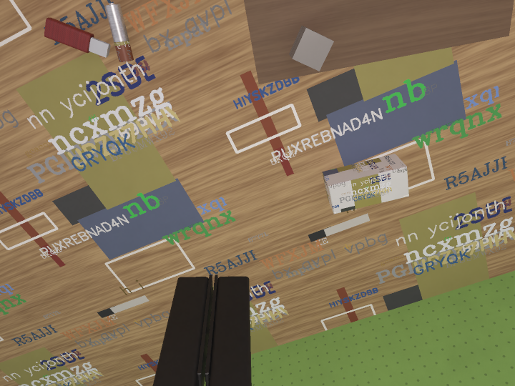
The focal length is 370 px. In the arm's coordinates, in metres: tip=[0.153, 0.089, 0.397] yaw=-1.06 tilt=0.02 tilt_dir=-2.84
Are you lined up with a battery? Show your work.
Battery: pixel (119, 32)
Going straight down, the gripper lands at: (234, 86)
Gap right in the image ≈ -0.108 m
Gap up in the image ≈ 0.053 m
Image right, in the arm's axes = (cos(yaw), sin(yaw)) = (cos(-1.06), sin(-1.06)) = (0.489, -0.872)
Image up, in the arm's axes = (-sin(yaw), cos(yaw)) = (0.872, 0.489)
Move = gap right × image right + gap up × image up = -0.108 × (0.489, -0.872) + 0.053 × (0.872, 0.489) = (-0.007, 0.120) m
Goal = tip + move = (0.153, 0.089) + (-0.007, 0.120) = (0.146, 0.209) m
Length of the move = √((-0.007)² + 0.120²) = 0.120 m
Lined up (within 0.02 m)? 0.120 ≥ 0.02, so no
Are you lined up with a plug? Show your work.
Plug: pixel (75, 37)
Going straight down, the gripper lands at: (234, 86)
Gap right in the image ≈ -0.150 m
Gap up in the image ≈ 0.047 m
Image right, in the arm's axes = (cos(yaw), sin(yaw)) = (cos(-1.06), sin(-1.06)) = (0.489, -0.872)
Image up, in the arm's axes = (-sin(yaw), cos(yaw)) = (0.872, 0.489)
Move = gap right × image right + gap up × image up = -0.150 × (0.489, -0.872) + 0.047 × (0.872, 0.489) = (-0.032, 0.154) m
Goal = tip + move = (0.153, 0.089) + (-0.032, 0.154) = (0.121, 0.243) m
Length of the move = √((-0.032)² + 0.154²) = 0.157 m
Lined up (within 0.02 m)? 0.157 ≥ 0.02, so no
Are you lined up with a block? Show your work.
Block: pixel (310, 48)
Going straight down, the gripper lands at: (234, 86)
Gap right in the image ≈ 0.072 m
Gap up in the image ≈ 0.043 m
Image right, in the arm's axes = (cos(yaw), sin(yaw)) = (cos(-1.06), sin(-1.06)) = (0.489, -0.872)
Image up, in the arm's axes = (-sin(yaw), cos(yaw)) = (0.872, 0.489)
Move = gap right × image right + gap up × image up = 0.072 × (0.489, -0.872) + 0.043 × (0.872, 0.489) = (0.073, -0.042) m
Goal = tip + move = (0.153, 0.089) + (0.073, -0.042) = (0.226, 0.047) m
Length of the move = √(0.073² + (-0.042)²) = 0.084 m
Lined up (within 0.02 m)? 0.084 ≥ 0.02, so no
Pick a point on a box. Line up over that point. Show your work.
Box: pixel (366, 183)
Going straight down, the gripper lands at: (234, 86)
Gap right in the image ≈ 0.145 m
Gap up in the image ≈ -0.095 m
Image right, in the arm's axes = (cos(yaw), sin(yaw)) = (cos(-1.06), sin(-1.06)) = (0.489, -0.872)
Image up, in the arm's axes = (-sin(yaw), cos(yaw)) = (0.872, 0.489)
Move = gap right × image right + gap up × image up = 0.145 × (0.489, -0.872) + (-0.095) × (0.872, 0.489) = (-0.012, -0.173) m
Goal = tip + move = (0.153, 0.089) + (-0.012, -0.173) = (0.141, -0.084) m
Length of the move = √((-0.012)² + (-0.173)²) = 0.173 m
Lined up to begin with (within 0.02 m)? 0.173 ≥ 0.02, so no
